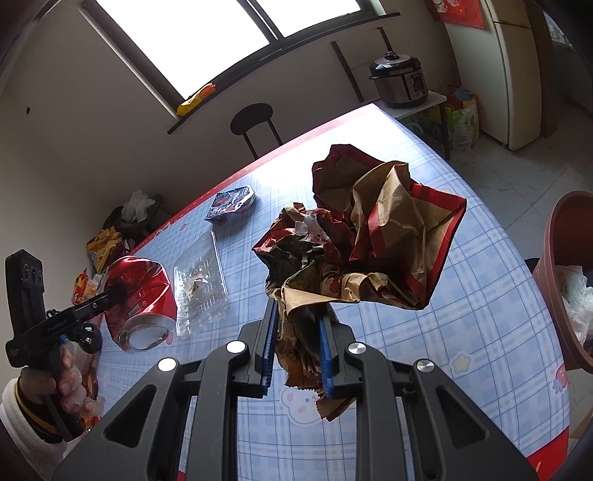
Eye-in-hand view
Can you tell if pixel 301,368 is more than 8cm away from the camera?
yes
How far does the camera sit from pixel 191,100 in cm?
96.5
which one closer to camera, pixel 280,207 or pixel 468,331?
pixel 468,331
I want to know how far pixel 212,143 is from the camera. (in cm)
117.5
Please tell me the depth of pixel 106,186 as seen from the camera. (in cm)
113.1
